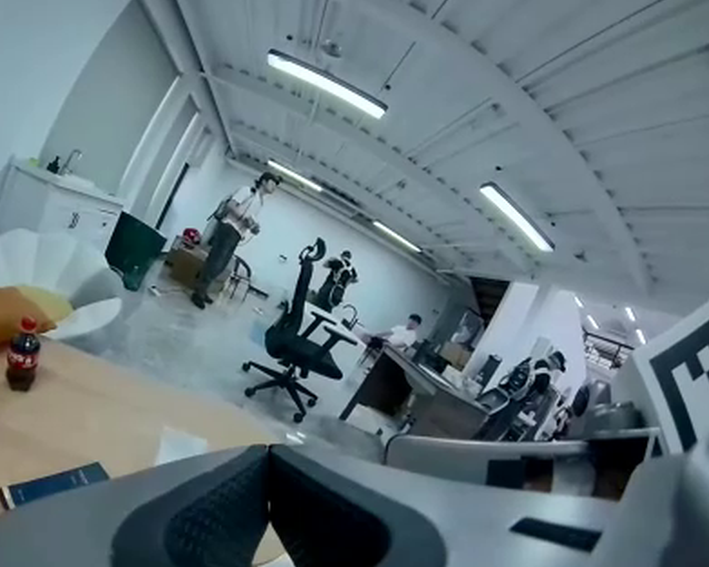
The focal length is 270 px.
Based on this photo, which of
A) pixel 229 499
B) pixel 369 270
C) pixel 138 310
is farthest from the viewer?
pixel 369 270

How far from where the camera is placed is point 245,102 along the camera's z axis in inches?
139.67

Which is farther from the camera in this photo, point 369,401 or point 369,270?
point 369,270

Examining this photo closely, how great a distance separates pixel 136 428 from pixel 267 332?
147.6cm

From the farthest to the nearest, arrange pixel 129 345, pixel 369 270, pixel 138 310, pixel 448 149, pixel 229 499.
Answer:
pixel 369 270 > pixel 448 149 > pixel 138 310 > pixel 129 345 > pixel 229 499

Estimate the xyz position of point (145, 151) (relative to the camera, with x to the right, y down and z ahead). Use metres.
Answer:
(-2.399, -1.746, 2.578)

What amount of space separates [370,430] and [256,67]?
4.069 meters

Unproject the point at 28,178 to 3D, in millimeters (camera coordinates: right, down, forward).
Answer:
(-1921, -774, 889)

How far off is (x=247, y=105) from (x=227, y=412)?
4.465 meters

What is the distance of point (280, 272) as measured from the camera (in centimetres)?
462.5

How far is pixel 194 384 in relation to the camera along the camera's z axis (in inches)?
54.79

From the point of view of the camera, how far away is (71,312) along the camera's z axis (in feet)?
2.878

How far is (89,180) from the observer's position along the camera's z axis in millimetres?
1809

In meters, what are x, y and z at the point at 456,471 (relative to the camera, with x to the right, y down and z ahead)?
(0.046, 0.075, 0.101)

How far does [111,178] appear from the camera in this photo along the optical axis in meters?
2.168

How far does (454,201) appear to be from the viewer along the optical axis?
12.507 feet

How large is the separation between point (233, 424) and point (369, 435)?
6.013 feet

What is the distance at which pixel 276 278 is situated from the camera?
181.54 inches

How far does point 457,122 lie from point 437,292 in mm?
3356

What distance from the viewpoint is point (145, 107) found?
2216 millimetres

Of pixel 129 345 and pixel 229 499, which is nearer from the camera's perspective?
pixel 229 499

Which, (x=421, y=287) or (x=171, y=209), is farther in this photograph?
(x=421, y=287)

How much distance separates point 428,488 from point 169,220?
16.729ft
